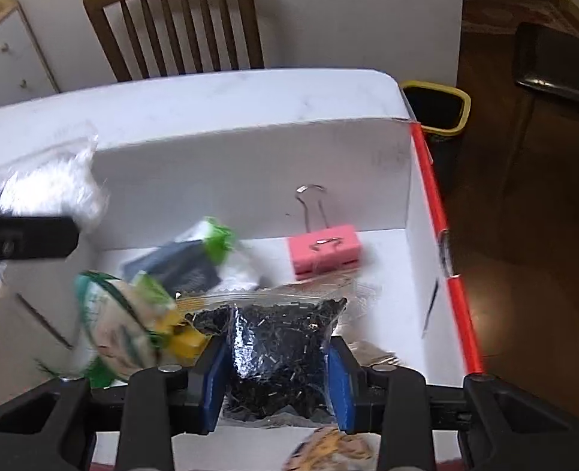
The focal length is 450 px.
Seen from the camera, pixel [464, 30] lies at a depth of two thousand eighty-nine millimetres.
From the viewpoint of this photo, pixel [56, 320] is three hundred three millimetres away.
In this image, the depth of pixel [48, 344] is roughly two hundred ninety-one millimetres.
